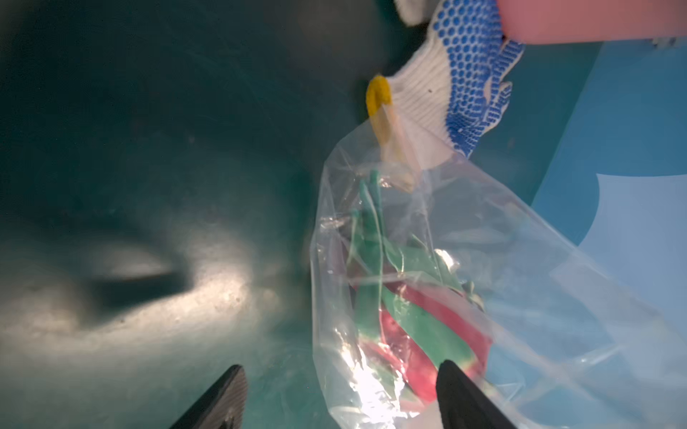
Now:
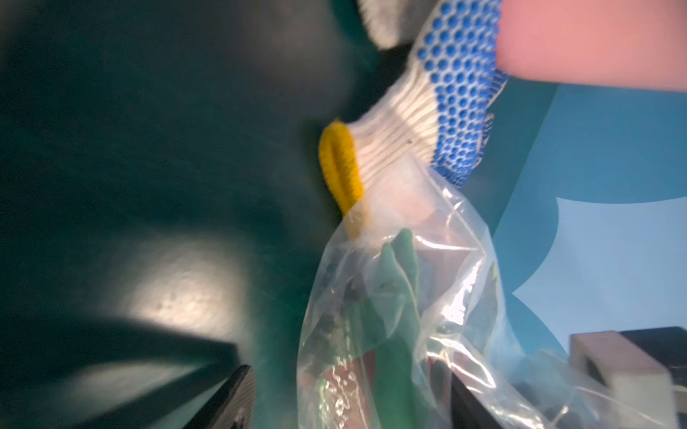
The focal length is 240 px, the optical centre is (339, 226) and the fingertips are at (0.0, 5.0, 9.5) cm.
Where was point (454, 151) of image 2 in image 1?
[465, 98]
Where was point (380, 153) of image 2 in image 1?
[409, 99]
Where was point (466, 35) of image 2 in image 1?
[466, 9]
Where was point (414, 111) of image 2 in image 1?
[433, 68]
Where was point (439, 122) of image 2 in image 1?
[451, 75]
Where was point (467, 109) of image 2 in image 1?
[472, 63]
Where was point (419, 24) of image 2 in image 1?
[434, 6]
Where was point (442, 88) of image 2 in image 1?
[452, 48]
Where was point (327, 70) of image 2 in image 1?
[373, 43]
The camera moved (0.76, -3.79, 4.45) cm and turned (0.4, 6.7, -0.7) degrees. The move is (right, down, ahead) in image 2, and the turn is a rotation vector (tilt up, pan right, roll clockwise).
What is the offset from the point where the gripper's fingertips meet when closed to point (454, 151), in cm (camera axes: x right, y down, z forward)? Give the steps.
Same point in image 1: (465, 98)
Lens distortion: small, but non-square pixels can throw off triangulation
Estimated depth ≈ 10.5 cm
Right of the camera ≈ 5.0 cm
Down from the camera ≈ -3.1 cm
From the fingertips = (right, down, depth) - fingertips = (5.0, -3.1, 10.5) - (0.0, 5.0, 9.5) = (5.0, -8.1, 1.0) cm
Between the fingers? no
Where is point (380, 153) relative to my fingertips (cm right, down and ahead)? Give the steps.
Same point in image 1: (409, 99)
Lens distortion: small, but non-square pixels can throw off triangulation
Estimated depth ≈ 9.4 cm
Right of the camera ≈ 1.6 cm
Down from the camera ≈ -2.7 cm
From the fingertips = (right, down, depth) - fingertips = (1.6, -2.7, 9.4) - (0.0, 5.0, 9.5) = (1.6, -7.7, -0.1) cm
Between the fingers? no
